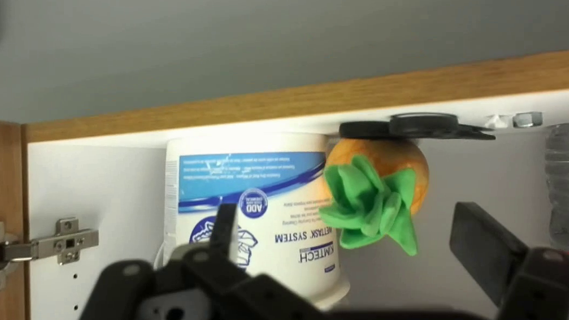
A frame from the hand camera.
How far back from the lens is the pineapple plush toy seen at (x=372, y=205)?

Approximately 25.9 centimetres.

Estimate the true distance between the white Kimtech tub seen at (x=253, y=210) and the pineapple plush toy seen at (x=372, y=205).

Approximately 10.1 centimetres.

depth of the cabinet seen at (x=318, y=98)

Approximately 22.9 centimetres.

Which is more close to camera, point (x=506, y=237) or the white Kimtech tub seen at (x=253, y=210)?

Point (x=506, y=237).

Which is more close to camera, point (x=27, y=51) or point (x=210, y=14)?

Point (x=210, y=14).

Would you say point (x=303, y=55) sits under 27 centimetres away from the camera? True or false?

False.

